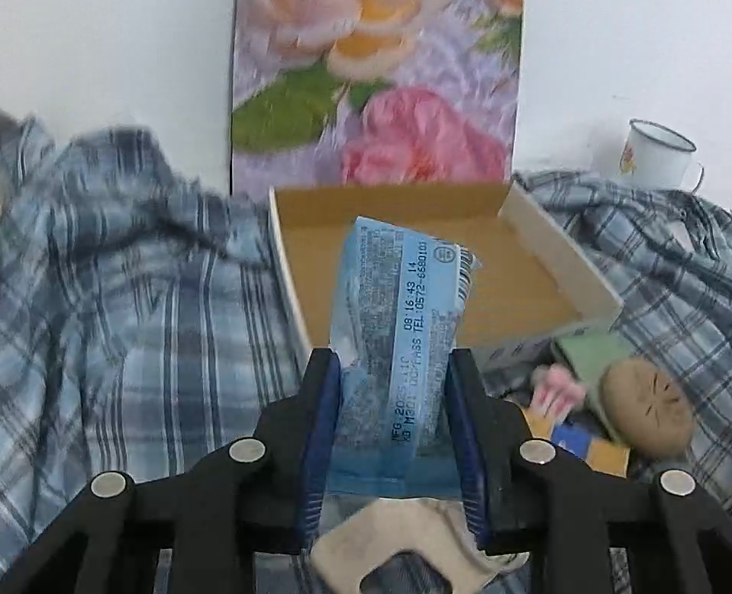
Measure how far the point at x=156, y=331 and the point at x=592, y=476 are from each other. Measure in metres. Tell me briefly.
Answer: As the crow flies, the point at x=156, y=331 to the point at x=592, y=476 is 0.275 metres.
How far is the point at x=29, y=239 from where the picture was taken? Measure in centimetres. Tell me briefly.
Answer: The z-distance from the camera to the point at x=29, y=239 is 27.7 centimetres.
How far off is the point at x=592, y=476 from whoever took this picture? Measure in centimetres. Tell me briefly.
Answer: The z-distance from the camera to the point at x=592, y=476 is 7.2 centimetres.
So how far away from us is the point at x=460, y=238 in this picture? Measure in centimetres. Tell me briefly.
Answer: The z-distance from the camera to the point at x=460, y=238 is 42.4 centimetres.
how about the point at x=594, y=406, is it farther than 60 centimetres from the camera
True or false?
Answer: False
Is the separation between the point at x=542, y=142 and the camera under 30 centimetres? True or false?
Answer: False
